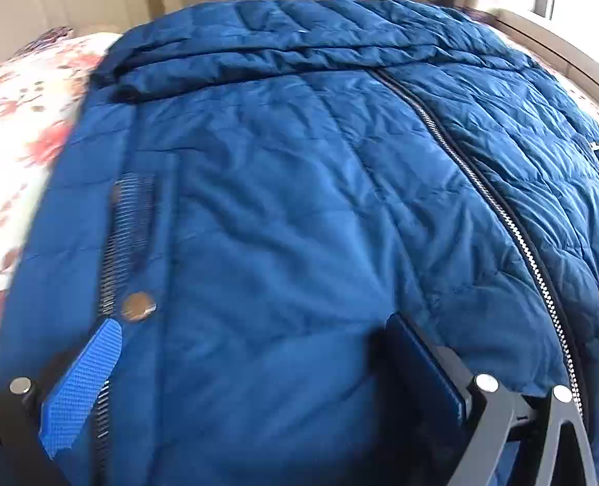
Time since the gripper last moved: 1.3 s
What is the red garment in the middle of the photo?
The garment is blue, not red; it is a quilted jacket.

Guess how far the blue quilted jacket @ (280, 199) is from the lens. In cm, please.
roughly 13.8 centimetres

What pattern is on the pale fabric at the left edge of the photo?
A reddish floral pattern

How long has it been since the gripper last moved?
It has been 1.3 seconds since the gripper last moved.

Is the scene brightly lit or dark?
Brightly lit

